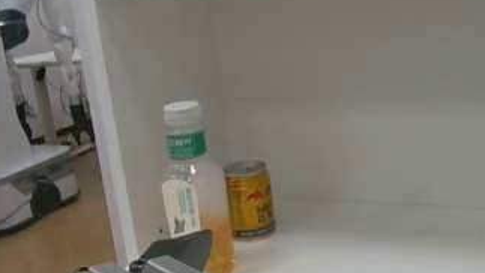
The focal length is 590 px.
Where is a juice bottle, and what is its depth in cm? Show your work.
Pixel: (192, 183)
Edges: (162, 195), (226, 187)
Size in pixels = sqrt((226 - 162)^2 + (195 - 187)^2) = 64 px
Physical size: about 7.0 cm
Distance = focal length * physical size / size in pixels = 590 * 7.0 / 64 = 64.5 cm
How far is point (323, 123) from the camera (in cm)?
84.1
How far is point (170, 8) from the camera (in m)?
0.773
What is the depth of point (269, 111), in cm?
86.7
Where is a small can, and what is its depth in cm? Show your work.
Pixel: (247, 176)
Edges: (245, 161), (254, 236)
Size in pixels = sqrt((254 - 245)^2 + (236 - 161)^2) = 76 px
Physical size: about 9.6 cm
Distance = focal length * physical size / size in pixels = 590 * 9.6 / 76 = 74.5 cm
